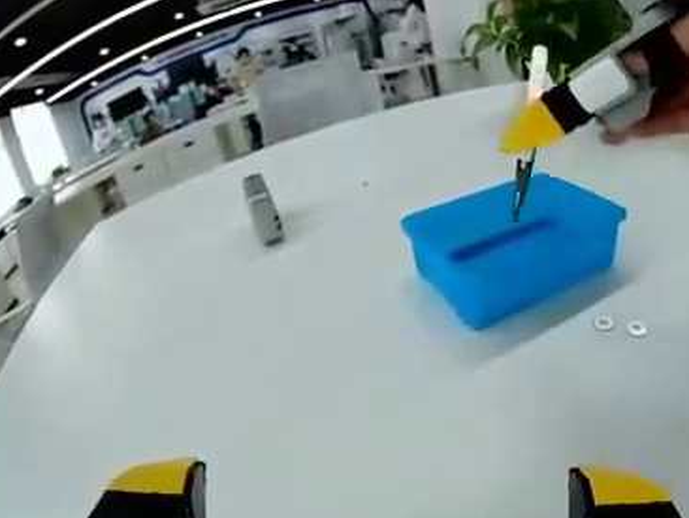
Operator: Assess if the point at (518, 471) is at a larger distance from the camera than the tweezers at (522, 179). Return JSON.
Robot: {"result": false}
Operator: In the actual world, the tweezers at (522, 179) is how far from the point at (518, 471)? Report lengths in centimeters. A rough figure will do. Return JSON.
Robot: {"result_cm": 18}
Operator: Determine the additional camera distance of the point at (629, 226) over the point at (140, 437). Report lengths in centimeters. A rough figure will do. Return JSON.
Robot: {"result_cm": 6}
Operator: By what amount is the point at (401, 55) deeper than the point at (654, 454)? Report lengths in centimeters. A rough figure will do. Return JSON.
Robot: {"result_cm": 316}
